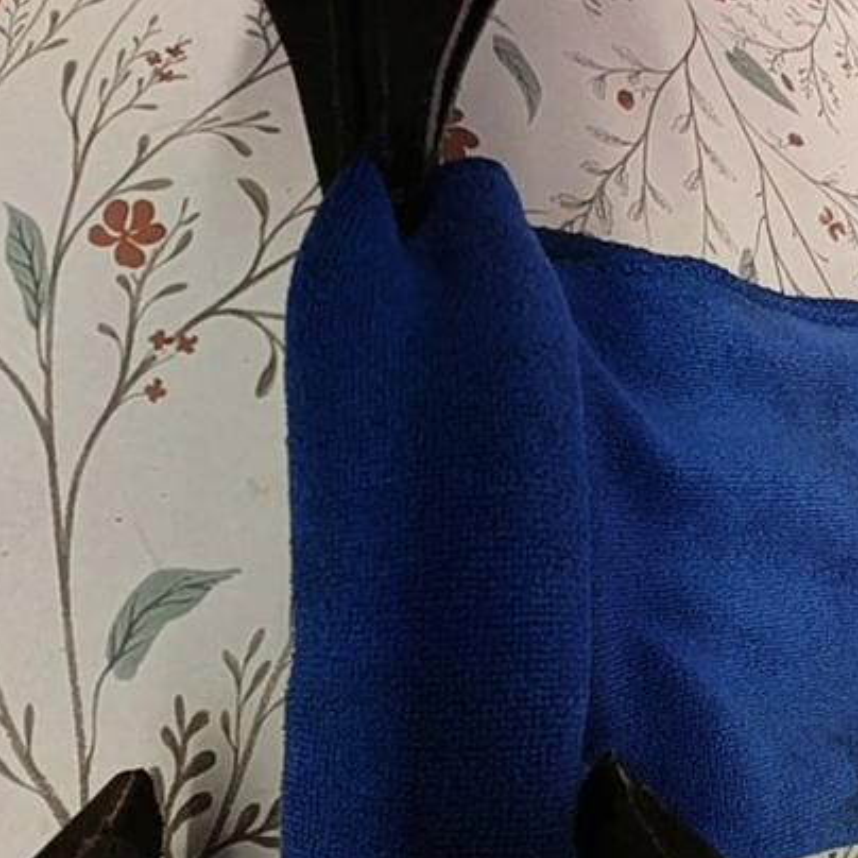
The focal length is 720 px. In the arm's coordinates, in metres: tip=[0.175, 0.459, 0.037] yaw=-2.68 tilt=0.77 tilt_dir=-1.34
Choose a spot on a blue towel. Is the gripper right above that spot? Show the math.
Blue towel: pixel (670, 515)
Where the gripper would land: (369, 805)
Error right in the picture ~ 0.065 m
Error up in the picture ~ 0.045 m
Picture right, in the arm's axes = (cos(yaw), sin(yaw)) = (cos(-2.68), sin(-2.68)) = (-0.895, -0.445)
Picture up, in the arm's axes = (-sin(yaw), cos(yaw)) = (0.445, -0.895)
Move = error right * picture right + error up * picture up = 0.065 * (-0.895, -0.445) + 0.045 * (0.445, -0.895) = (-0.038, -0.069) m
New position = tip + move = (0.175, 0.459) + (-0.038, -0.069) = (0.137, 0.390) m
Distance to move = sqrt((-0.038)**2 + (-0.069)**2) = 0.079 m
Lined up (within 0.02 m)? 0.079 >= 0.02, so no
